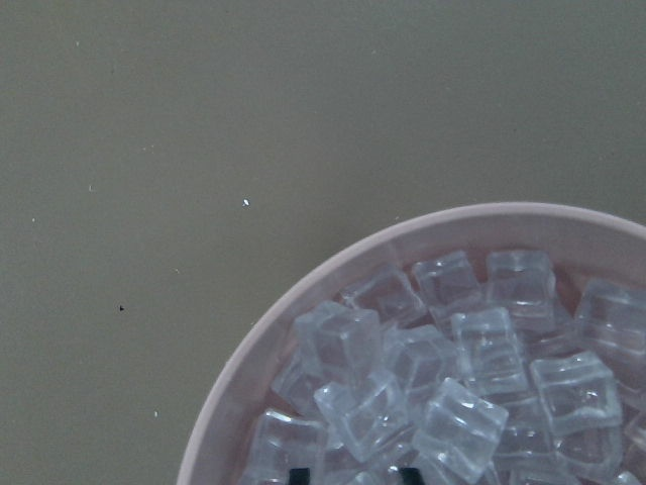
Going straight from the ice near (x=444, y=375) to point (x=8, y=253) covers 22cm.
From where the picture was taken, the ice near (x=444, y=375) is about 17cm away.
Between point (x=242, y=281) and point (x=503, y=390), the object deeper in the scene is point (x=242, y=281).
